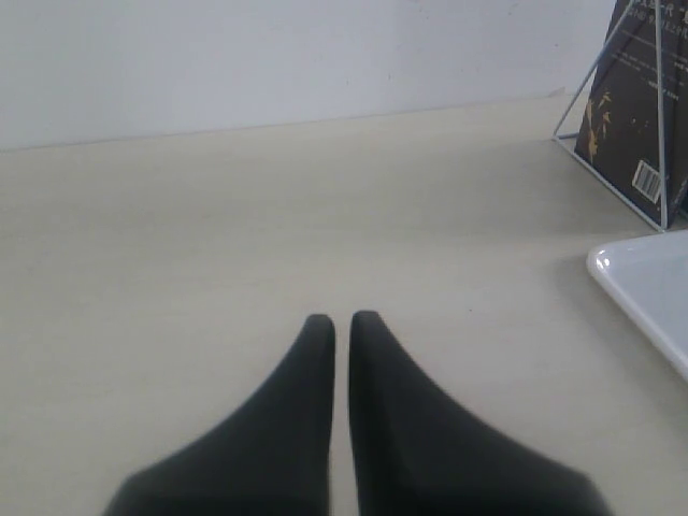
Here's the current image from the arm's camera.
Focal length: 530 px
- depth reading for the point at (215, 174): 577 mm
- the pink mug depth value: not in frame
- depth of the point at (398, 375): 89 mm
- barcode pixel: (647, 182)
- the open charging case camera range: no open charging case visible
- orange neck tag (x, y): no orange neck tag in view
